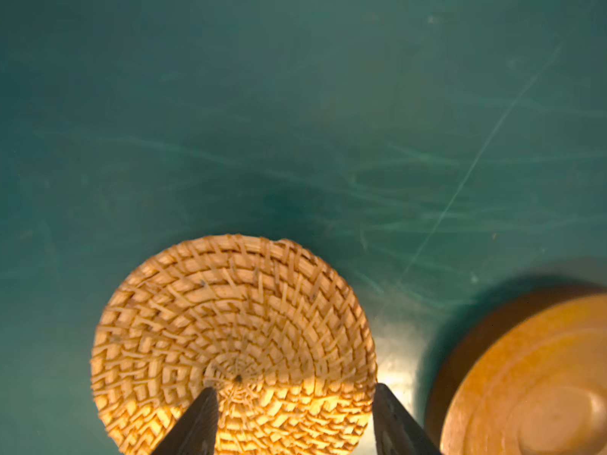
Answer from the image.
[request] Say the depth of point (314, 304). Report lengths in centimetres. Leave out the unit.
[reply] 8.0
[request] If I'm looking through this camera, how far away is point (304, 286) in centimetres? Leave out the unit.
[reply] 7.9
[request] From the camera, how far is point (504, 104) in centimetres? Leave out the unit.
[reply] 8.9
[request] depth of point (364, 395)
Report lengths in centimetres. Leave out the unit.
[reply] 8.5
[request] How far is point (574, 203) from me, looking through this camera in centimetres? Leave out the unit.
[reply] 9.6
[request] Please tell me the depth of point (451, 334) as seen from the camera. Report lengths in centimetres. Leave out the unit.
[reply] 9.8
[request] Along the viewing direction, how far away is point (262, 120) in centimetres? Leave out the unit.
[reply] 8.4
